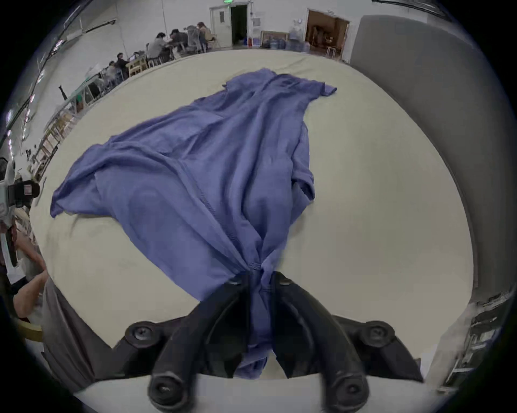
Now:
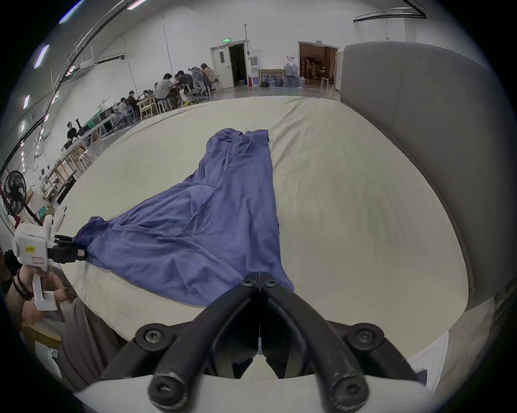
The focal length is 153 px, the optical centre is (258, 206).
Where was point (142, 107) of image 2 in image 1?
[132, 68]
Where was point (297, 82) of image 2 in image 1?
[302, 47]
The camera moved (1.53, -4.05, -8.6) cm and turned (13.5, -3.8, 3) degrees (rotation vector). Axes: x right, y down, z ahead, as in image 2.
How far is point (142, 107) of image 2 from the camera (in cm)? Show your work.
In image 1: (132, 68)
Lens distortion: too large to triangulate
Depth by eye ≈ 336.9 cm
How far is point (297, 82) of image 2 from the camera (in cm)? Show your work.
In image 1: (302, 47)
Lens distortion: too large to triangulate
Depth by eye ≈ 432.6 cm
